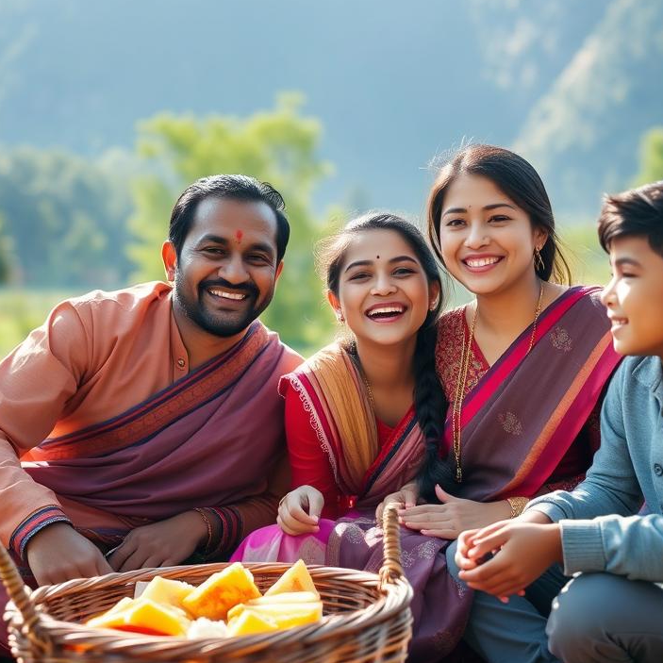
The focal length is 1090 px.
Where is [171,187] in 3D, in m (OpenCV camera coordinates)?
(-7.63, -6.87, 52.37)

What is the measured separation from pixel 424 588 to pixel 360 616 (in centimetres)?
94

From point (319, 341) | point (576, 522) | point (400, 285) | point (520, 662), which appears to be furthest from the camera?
point (319, 341)

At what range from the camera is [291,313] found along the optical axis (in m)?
44.5

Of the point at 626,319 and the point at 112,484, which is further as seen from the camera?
the point at 112,484

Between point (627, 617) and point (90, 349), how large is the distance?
2175 mm

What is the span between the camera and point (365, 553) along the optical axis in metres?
3.40

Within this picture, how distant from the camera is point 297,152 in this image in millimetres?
46738

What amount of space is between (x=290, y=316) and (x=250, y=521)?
40327mm

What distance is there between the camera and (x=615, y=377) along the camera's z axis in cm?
313

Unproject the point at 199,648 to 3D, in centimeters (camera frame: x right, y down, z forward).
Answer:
(-26, 63, 220)

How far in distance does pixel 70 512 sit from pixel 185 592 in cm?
120

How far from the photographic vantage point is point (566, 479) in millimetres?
3693

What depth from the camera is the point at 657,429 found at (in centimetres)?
289

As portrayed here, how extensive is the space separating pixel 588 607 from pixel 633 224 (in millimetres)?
961

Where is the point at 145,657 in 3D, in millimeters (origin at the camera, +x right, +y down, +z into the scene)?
(-372, 654, 2211)

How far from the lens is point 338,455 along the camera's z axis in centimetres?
385

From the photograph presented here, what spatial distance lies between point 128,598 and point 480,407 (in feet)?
4.62

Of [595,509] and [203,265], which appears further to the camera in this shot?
[203,265]

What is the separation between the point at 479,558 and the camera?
2749 mm

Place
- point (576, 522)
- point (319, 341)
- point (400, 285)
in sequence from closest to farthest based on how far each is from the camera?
point (576, 522), point (400, 285), point (319, 341)

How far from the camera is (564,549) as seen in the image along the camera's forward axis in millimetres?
2565

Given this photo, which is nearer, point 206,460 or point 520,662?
point 520,662
